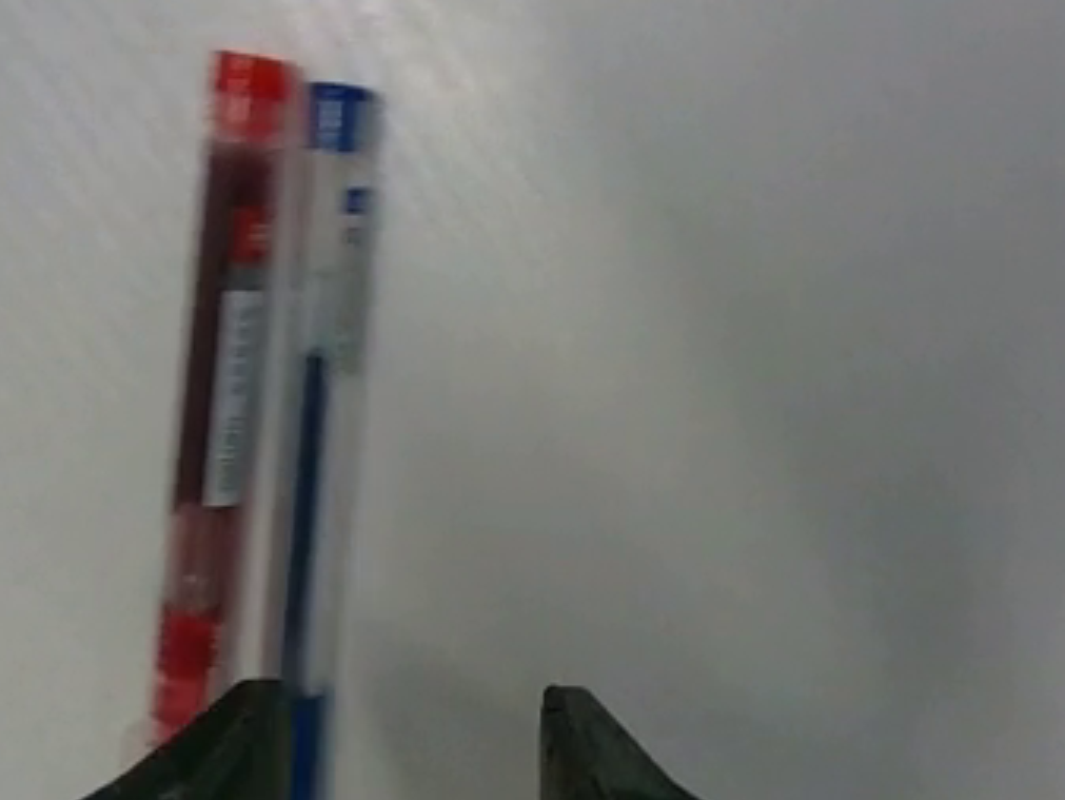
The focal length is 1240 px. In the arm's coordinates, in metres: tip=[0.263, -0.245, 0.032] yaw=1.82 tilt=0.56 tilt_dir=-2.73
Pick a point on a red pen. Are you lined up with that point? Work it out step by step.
Red pen: pixel (254, 86)
Going straight down, the gripper lands at: (440, 618)
Gap right in the image ≈ -0.022 m
Gap up in the image ≈ 0.072 m
Image right, in the arm's axes = (cos(yaw), sin(yaw)) = (cos(1.82), sin(1.82)) = (-0.247, 0.969)
Image up, in the arm's axes = (-sin(yaw), cos(yaw)) = (-0.969, -0.247)
Move = gap right × image right + gap up × image up = -0.022 × (-0.247, 0.969) + 0.072 × (-0.969, -0.247) = (-0.064, -0.039) m
Target = tip + move = (0.263, -0.245) + (-0.064, -0.039) = (0.199, -0.284) m
Distance to move = √((-0.064)² + (-0.039)²) = 0.075 m
Lined up (within 0.02 m)? 0.075 ≥ 0.02, so no
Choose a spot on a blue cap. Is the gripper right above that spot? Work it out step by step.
Blue cap: pixel (339, 109)
Going straight down, the gripper lands at: (440, 618)
Gap right in the image ≈ -0.011 m
Gap up in the image ≈ 0.069 m
Image right, in the arm's axes = (cos(yaw), sin(yaw)) = (cos(1.82), sin(1.82)) = (-0.247, 0.969)
Image up, in the arm's axes = (-sin(yaw), cos(yaw)) = (-0.969, -0.247)
Move = gap right × image right + gap up × image up = -0.011 × (-0.247, 0.969) + 0.069 × (-0.969, -0.247) = (-0.064, -0.028) m
Target = tip + move = (0.263, -0.245) + (-0.064, -0.028) = (0.199, -0.273) m
Distance to move = √((-0.064)² + (-0.028)²) = 0.070 m
Lined up (within 0.02 m)? 0.070 ≥ 0.02, so no
